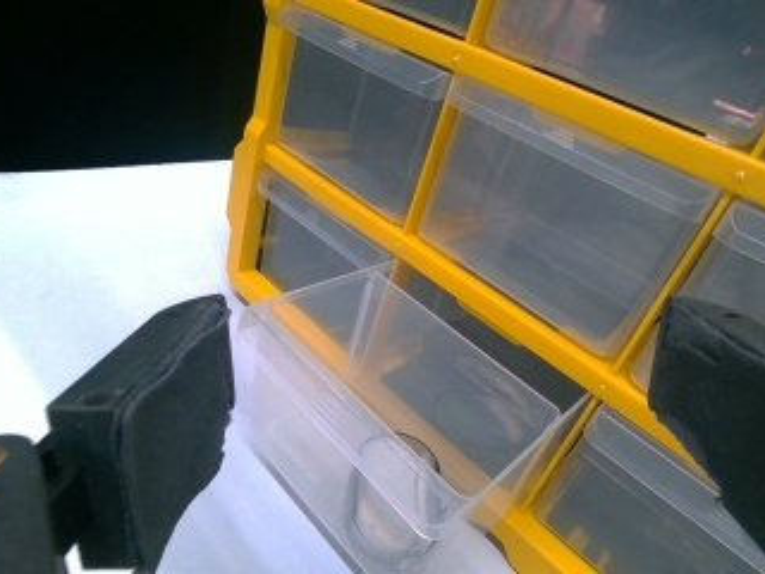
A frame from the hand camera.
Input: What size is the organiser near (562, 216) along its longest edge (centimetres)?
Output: 11.2 centimetres
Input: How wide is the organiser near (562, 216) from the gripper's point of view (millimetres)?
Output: 78 millimetres
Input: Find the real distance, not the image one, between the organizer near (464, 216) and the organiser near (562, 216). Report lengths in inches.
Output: 1.9 inches
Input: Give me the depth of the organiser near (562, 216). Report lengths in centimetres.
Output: 21.8 centimetres
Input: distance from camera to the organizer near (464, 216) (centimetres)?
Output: 25.0 centimetres
